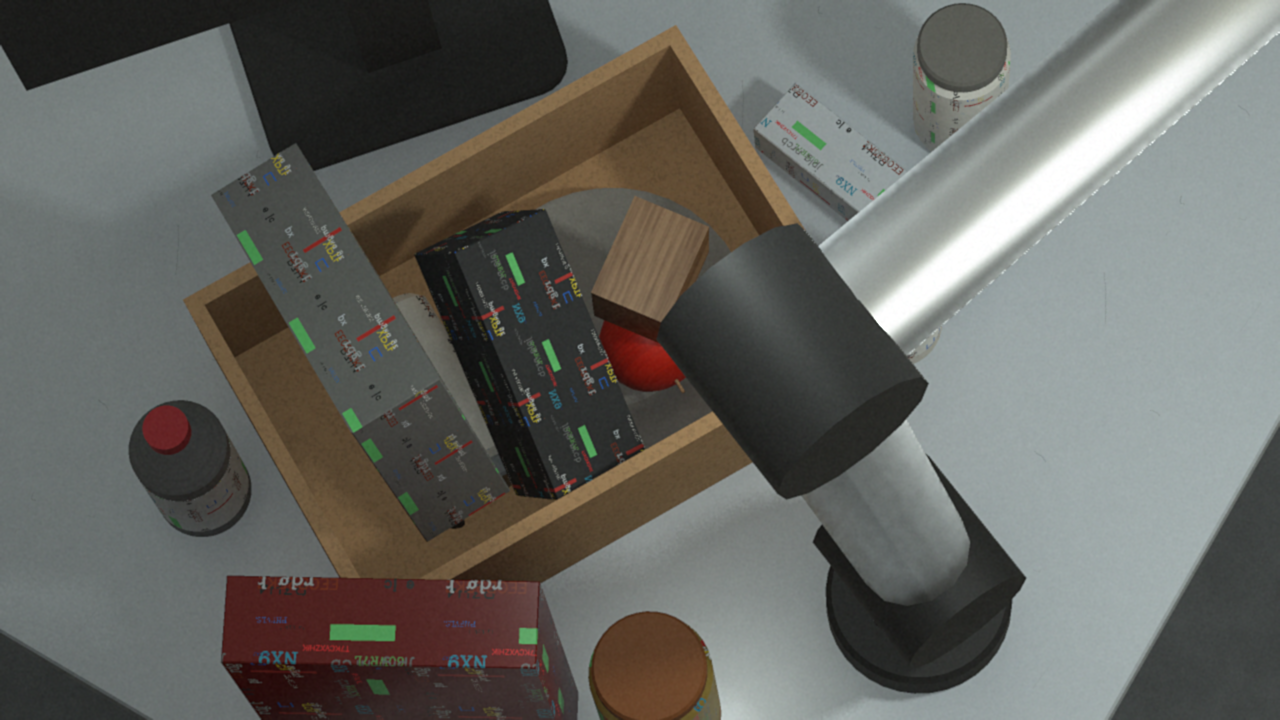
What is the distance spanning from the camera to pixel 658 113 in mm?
2795

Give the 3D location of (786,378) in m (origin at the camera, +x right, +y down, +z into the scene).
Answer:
(0.072, 0.009, 1.972)

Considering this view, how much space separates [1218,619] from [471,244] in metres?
1.020

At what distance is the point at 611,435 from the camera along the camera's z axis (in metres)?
2.623

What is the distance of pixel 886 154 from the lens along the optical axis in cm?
275.0

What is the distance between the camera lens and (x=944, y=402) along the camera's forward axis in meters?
2.733

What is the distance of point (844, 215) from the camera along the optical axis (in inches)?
109.09

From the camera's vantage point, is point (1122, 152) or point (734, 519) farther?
point (734, 519)

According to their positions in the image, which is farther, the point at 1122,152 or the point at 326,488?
the point at 326,488

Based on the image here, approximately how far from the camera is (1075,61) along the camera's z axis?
2.128 m

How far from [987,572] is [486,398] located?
1.169ft

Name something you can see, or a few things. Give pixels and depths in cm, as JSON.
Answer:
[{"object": "jar", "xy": [653, 671], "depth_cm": 254.1}, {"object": "block", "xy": [649, 267], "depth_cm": 262.0}]

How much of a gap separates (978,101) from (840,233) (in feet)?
2.137

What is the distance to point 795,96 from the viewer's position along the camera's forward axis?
276.7 centimetres

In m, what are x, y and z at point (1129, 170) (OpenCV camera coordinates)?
(0.340, -0.132, 2.776)

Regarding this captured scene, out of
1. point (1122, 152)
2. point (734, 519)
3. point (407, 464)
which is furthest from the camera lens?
point (734, 519)

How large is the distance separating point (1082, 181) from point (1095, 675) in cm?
64.6

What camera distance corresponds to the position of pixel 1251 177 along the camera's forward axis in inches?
109.00
